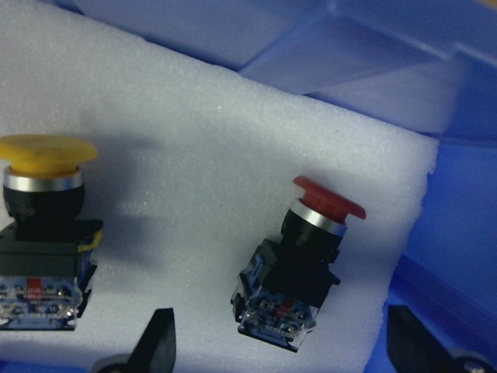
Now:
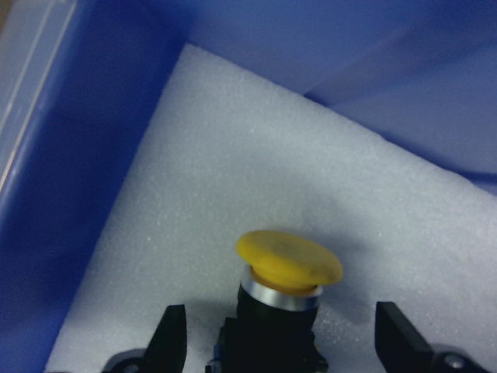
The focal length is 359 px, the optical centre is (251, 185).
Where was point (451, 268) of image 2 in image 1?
[234, 154]
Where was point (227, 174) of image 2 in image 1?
out of view
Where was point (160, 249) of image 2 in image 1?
out of view
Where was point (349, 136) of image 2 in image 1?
[111, 40]
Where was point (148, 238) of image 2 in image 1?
out of view
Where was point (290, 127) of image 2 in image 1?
[51, 36]
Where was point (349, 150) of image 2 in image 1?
[114, 54]
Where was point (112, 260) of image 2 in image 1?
out of view
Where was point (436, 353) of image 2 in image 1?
on the gripper
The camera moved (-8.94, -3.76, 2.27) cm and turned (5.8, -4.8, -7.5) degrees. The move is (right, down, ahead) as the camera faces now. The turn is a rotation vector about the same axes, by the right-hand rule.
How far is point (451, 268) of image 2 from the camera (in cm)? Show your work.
In image 1: (234, 154)
Lens distortion: small
Without the rotation = (234, 154) rotated by (-5.8, 4.8, 7.5) degrees = (266, 190)
Disparity in x = 266 - 451 = -185 px
Pixels from centre = 266 - 251 = 15 px
Depth = (focal length * move right - pixels from centre * move ahead) / disparity = (359 * (-8.94) - 15 * 2.27) / (-185) = (-3209.46 - 34.05) / (-185) = -3243.51 / (-185) = 17.5 cm
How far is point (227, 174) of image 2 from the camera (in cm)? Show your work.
In image 1: out of view, so can't triangulate
Estimated depth ≈ 16.1 cm
